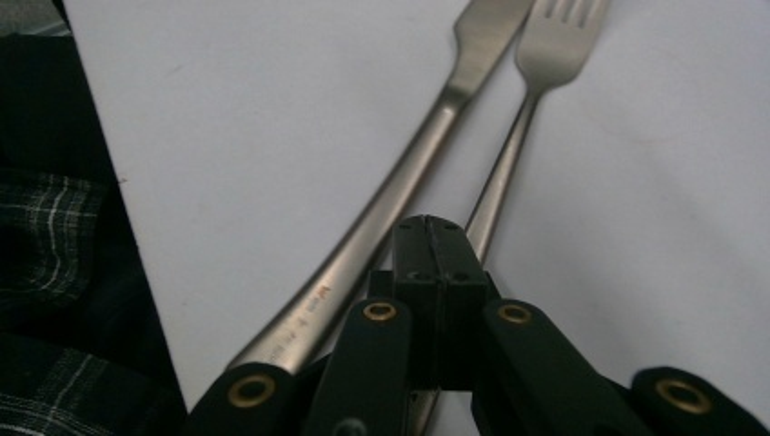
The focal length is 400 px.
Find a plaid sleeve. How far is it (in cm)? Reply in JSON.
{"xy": [44, 237], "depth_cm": 20.4}
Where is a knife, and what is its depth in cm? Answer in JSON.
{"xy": [436, 137], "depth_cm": 12.3}
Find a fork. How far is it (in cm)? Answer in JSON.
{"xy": [545, 46], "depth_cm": 13.3}
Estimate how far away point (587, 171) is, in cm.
12.2
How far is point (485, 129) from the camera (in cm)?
12.8
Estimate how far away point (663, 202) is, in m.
0.12
